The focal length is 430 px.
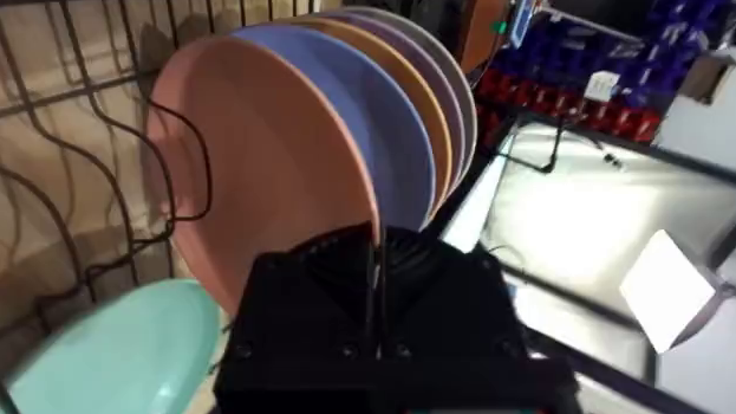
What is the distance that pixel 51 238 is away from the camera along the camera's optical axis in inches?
9.59

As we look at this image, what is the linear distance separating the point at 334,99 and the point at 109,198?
0.152 metres

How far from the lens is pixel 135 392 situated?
32.7cm

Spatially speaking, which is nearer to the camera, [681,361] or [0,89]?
[0,89]

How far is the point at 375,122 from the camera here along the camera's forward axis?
0.249m

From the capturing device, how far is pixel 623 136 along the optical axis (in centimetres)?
369.9

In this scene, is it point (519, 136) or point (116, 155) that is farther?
point (519, 136)

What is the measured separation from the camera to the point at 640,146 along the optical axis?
2271 millimetres

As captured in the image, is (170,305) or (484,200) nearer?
(170,305)

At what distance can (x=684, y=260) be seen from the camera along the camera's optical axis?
2091mm

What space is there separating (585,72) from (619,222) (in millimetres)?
1686

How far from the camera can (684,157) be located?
2.203m

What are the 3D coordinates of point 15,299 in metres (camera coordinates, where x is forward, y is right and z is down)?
(0.238, -0.192, 0.051)

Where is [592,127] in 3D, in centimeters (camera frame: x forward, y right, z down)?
(378.9, 198.4, -70.7)

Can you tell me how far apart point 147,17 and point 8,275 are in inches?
6.22

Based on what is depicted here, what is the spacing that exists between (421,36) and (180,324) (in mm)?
276

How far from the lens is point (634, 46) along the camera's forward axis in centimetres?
333.3
